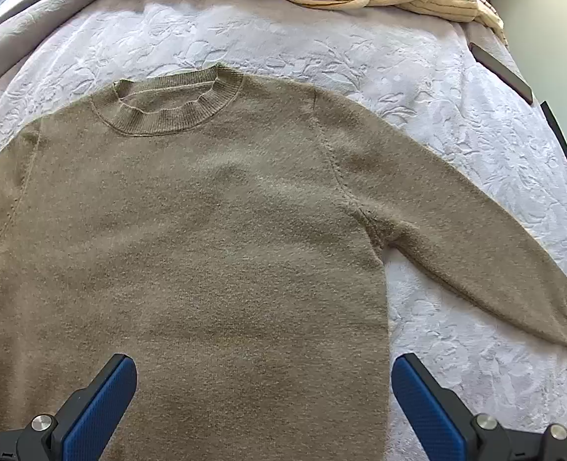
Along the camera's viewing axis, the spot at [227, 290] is 25.9 cm out.
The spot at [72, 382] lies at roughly 20.8 cm from the camera.
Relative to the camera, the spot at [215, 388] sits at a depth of 22.3 cm.
